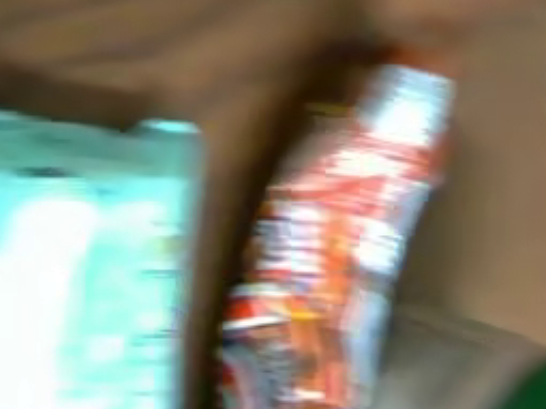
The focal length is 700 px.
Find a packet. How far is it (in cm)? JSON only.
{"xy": [305, 311], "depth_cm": 18.8}
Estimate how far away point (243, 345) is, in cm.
19.0
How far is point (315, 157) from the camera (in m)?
0.197
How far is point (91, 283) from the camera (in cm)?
15.5
